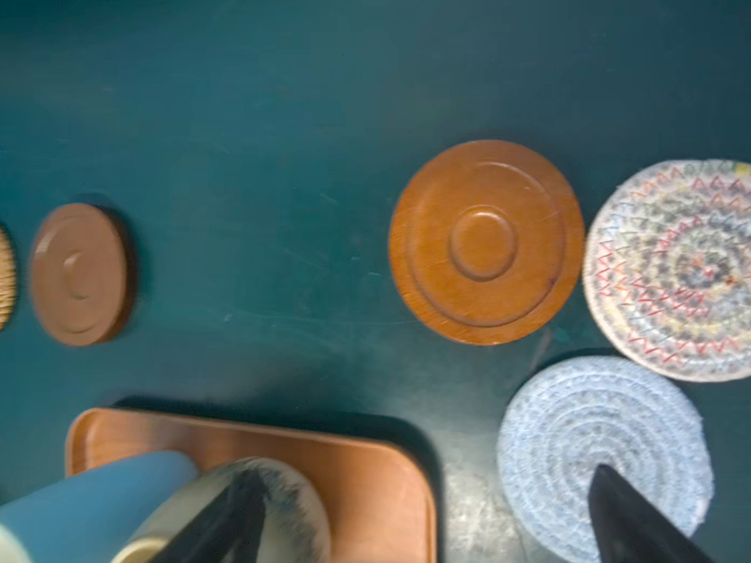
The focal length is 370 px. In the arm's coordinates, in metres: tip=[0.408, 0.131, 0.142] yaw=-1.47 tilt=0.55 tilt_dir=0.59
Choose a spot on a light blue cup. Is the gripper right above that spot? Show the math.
Light blue cup: pixel (22, 561)
Where the gripper would land: (474, 373)
Offset right in the image: about -0.200 m
Offset up in the image: about -0.072 m
Image right, in the arm's axes = (cos(yaw), sin(yaw)) = (cos(-1.47), sin(-1.47)) = (0.101, -0.995)
Image up, in the arm's axes = (-sin(yaw), cos(yaw)) = (0.995, 0.101)
Move = offset right * image right + offset up * image up = -0.200 * (0.101, -0.995) + (-0.072) * (0.995, 0.101) = (-0.092, 0.192) m
New position = tip + move = (0.408, 0.131) + (-0.092, 0.192) = (0.316, 0.323) m
Distance to move = sqrt((-0.092)^2 + 0.192^2) = 0.213 m
Lined up (within 0.02 m)? 0.213 >= 0.02, so no
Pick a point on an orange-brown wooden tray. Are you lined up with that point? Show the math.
Orange-brown wooden tray: pixel (373, 487)
Where the gripper would land: (474, 373)
Offset right in the image: about -0.065 m
Offset up in the image: about -0.072 m
Image right, in the arm's axes = (cos(yaw), sin(yaw)) = (cos(-1.47), sin(-1.47)) = (0.101, -0.995)
Image up, in the arm's axes = (-sin(yaw), cos(yaw)) = (0.995, 0.101)
Move = offset right * image right + offset up * image up = -0.065 * (0.101, -0.995) + (-0.072) * (0.995, 0.101) = (-0.078, 0.057) m
New position = tip + move = (0.408, 0.131) + (-0.078, 0.057) = (0.330, 0.188) m
Distance to move = sqrt((-0.078)^2 + 0.057^2) = 0.097 m
Lined up (within 0.02 m)? 0.097 >= 0.02, so no
